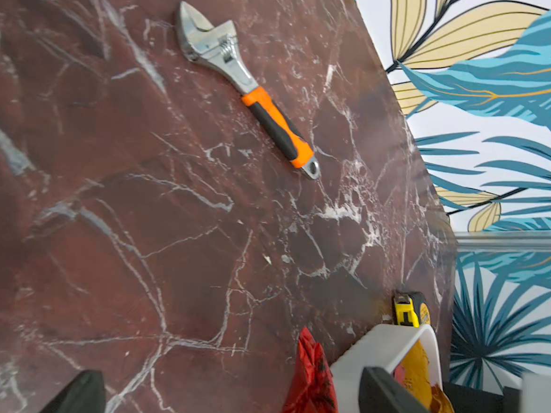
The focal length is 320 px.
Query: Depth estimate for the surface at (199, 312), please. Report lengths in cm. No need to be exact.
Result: 23 cm
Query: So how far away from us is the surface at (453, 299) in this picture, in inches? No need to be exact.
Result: 32 in
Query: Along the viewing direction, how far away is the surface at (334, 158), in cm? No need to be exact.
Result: 41 cm
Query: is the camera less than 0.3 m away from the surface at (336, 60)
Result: No
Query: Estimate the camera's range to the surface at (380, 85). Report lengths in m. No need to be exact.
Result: 0.55 m
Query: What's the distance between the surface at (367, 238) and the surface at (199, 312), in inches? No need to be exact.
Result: 12 in
